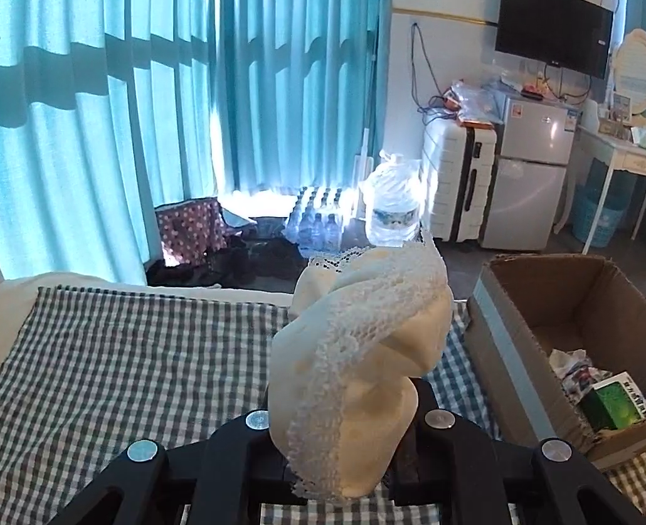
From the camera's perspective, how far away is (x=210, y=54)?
1.779m

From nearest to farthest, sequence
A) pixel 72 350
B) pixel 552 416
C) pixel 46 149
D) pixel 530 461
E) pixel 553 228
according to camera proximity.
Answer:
pixel 530 461, pixel 552 416, pixel 72 350, pixel 46 149, pixel 553 228

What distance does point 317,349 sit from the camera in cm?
7.8

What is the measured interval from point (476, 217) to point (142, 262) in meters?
1.542

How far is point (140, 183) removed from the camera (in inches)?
53.68

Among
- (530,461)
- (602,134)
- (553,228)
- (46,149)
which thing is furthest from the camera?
(553,228)

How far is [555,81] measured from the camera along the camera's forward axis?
5.541 feet

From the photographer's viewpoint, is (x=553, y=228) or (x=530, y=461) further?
(x=553, y=228)

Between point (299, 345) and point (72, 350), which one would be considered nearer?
point (299, 345)

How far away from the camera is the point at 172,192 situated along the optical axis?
1766 millimetres

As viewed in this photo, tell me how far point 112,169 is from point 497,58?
1.872 meters

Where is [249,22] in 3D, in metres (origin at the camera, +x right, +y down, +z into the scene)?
(-0.410, -1.272, 1.761)

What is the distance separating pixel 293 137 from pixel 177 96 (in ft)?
2.402

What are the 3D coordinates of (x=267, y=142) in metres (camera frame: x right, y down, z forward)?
(-0.324, -0.683, 2.135)

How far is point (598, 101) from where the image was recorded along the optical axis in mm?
1671

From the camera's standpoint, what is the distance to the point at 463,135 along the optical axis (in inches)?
61.66

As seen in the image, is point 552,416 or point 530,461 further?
point 552,416

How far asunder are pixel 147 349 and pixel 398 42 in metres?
1.845

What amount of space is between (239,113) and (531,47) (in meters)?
1.643

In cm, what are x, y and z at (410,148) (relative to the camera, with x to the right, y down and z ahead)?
(47.7, -62.3, 202.7)

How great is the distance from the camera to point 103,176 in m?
1.059

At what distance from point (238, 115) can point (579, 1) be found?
80.13 inches

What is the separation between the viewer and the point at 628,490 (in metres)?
0.310
